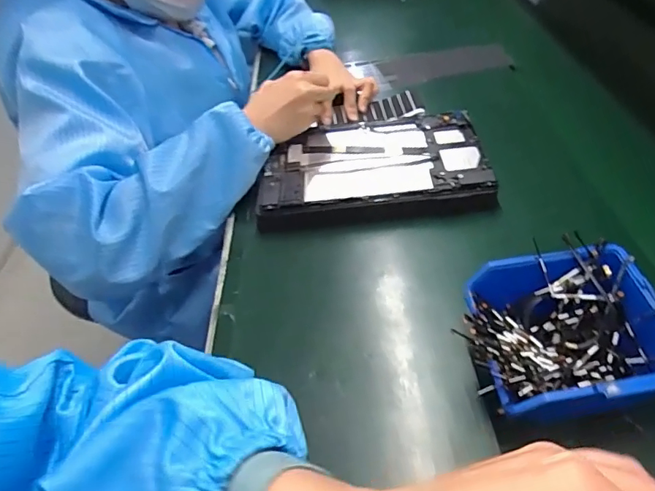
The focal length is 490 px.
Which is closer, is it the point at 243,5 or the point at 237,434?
the point at 237,434

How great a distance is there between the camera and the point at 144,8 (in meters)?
0.612

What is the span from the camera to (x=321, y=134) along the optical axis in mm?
590

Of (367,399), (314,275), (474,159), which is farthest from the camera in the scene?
(474,159)

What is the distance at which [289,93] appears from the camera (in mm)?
532

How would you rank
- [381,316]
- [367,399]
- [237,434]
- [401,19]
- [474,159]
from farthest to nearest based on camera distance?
[401,19] > [474,159] > [381,316] > [367,399] > [237,434]

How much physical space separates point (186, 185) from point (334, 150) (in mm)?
167

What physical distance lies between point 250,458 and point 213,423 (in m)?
0.026

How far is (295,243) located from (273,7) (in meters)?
0.508

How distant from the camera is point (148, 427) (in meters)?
0.229

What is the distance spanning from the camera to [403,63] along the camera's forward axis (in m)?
0.762

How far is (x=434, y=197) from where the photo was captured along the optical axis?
0.479 metres

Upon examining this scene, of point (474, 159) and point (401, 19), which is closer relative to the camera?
point (474, 159)

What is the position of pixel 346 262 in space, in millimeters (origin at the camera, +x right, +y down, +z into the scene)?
(20, 16, 462)

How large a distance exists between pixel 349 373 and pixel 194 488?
18.3 cm

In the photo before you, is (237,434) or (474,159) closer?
(237,434)

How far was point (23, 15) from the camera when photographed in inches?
21.88

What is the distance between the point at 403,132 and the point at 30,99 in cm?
39.0

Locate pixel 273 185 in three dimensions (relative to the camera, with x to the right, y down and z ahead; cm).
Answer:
(-5.3, -6.3, 51.5)

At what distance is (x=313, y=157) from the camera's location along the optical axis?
21.42 inches

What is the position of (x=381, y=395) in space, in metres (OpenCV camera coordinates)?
(0.042, 0.111, 0.362)

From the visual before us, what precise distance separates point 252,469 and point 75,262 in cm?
36.4

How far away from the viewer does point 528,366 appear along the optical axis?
31.4 centimetres
